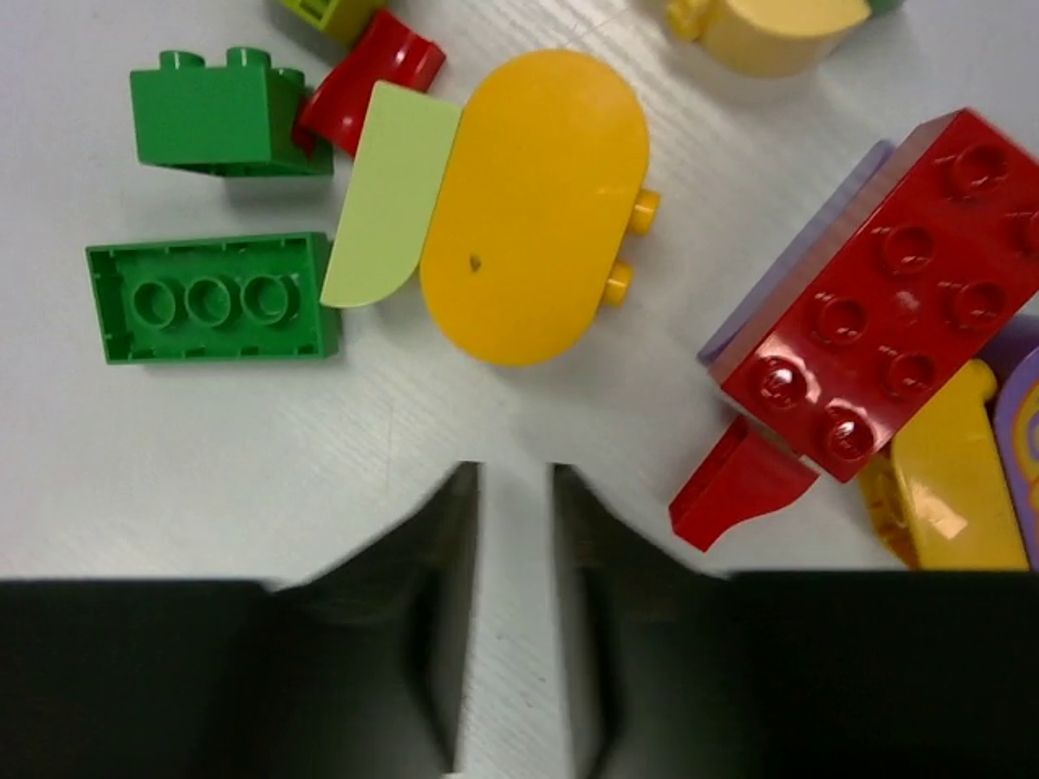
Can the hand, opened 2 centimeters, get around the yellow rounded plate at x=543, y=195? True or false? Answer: false
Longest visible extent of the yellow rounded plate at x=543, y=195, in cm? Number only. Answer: 6.2
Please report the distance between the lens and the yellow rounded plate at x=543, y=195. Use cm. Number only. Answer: 12.5
